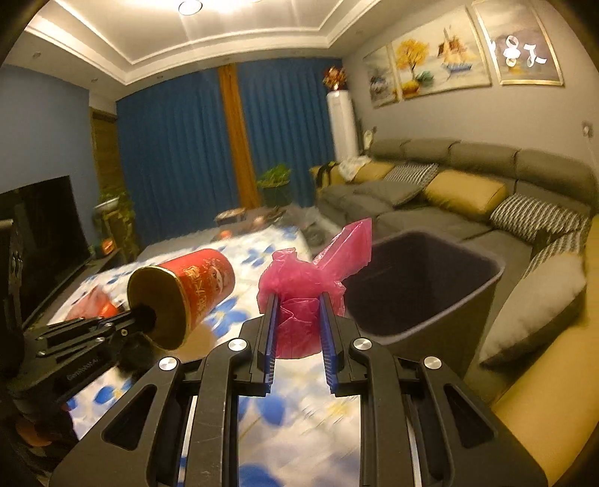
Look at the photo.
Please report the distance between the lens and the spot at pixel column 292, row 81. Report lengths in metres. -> 2.89
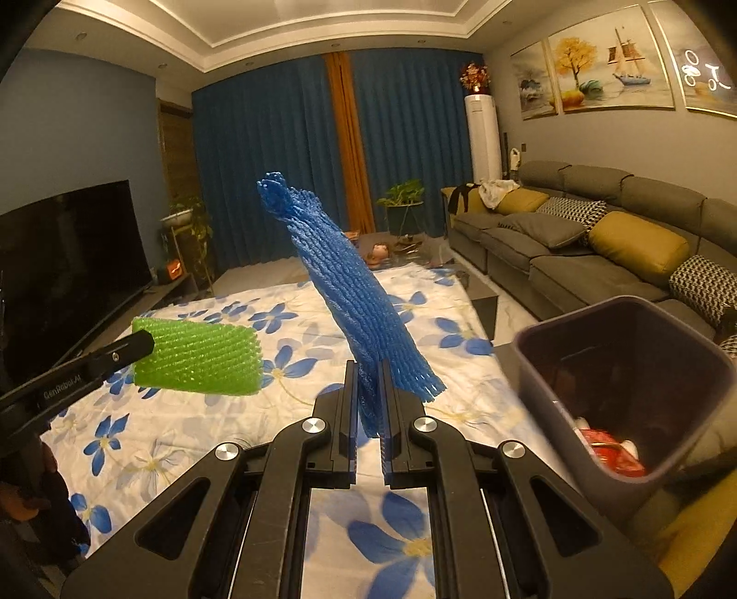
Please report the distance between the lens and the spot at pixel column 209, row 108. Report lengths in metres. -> 2.49
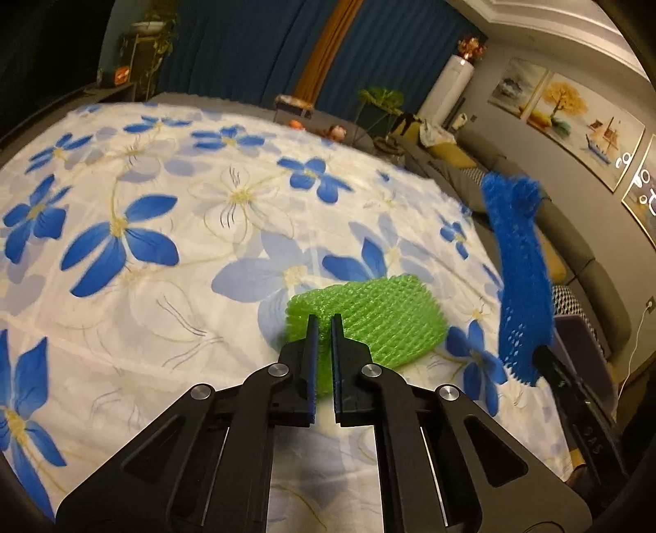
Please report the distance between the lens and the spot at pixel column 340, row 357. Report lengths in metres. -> 0.08
